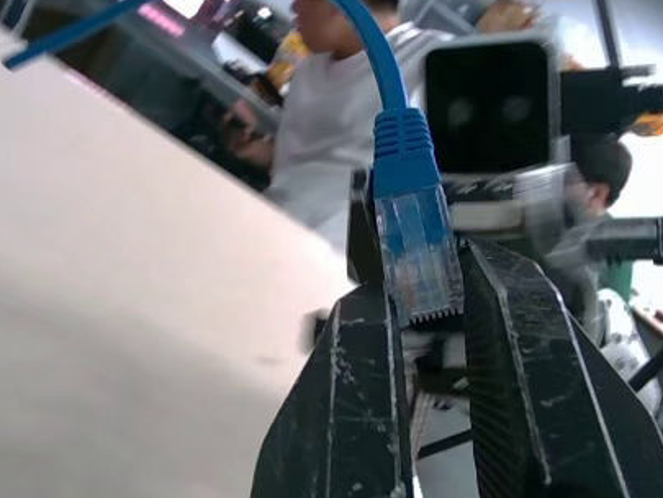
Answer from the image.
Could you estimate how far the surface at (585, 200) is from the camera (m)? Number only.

0.17

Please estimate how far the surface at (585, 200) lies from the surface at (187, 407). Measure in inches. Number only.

8

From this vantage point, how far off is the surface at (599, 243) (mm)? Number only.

168

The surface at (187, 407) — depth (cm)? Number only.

30

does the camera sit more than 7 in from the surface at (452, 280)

no

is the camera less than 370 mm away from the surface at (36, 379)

yes

